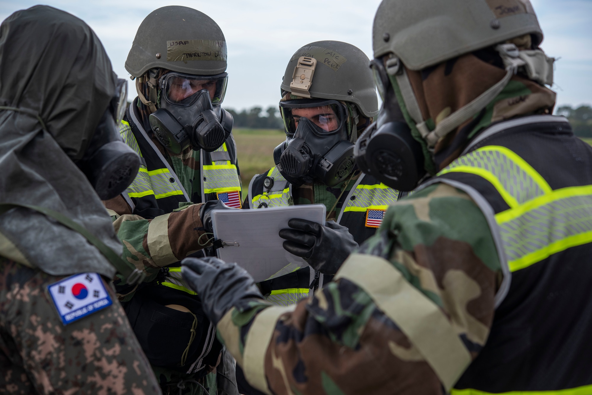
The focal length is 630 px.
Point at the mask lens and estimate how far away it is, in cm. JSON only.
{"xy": [316, 116], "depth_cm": 171.7}
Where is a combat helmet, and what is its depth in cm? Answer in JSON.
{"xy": [332, 75], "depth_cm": 169.6}
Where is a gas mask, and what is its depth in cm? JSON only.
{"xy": [389, 142], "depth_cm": 108.1}
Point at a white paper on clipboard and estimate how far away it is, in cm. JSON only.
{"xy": [261, 238], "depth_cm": 140.9}
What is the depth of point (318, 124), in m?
1.713
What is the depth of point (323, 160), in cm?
164.6
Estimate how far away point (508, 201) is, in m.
0.885
